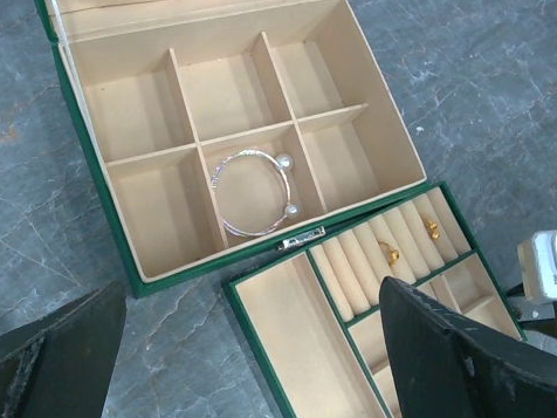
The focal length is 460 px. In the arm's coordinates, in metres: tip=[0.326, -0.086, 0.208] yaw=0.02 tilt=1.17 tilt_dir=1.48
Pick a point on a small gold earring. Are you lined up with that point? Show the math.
Small gold earring: at (393, 253)
Where the gripper would land if it went straight down: (185, 329)
Offset right in the image ≈ 0.160 m
Offset up in the image ≈ 0.061 m
Image right, in the arm's axes = (cos(yaw), sin(yaw)) = (cos(0.02), sin(0.02)) = (1.000, 0.020)
Image up, in the arm's axes = (-sin(yaw), cos(yaw)) = (-0.020, 1.000)
Move = offset right · image right + offset up · image up = 0.160 · (1.000, 0.020) + 0.061 · (-0.020, 1.000) = (0.159, 0.064) m
Target = tip + move = (0.326, -0.086) + (0.159, 0.064) = (0.485, -0.022) m
Distance to move = √(0.159² + 0.064²) = 0.171 m
Lined up (within 0.02 m)? 0.171 ≥ 0.02, so no
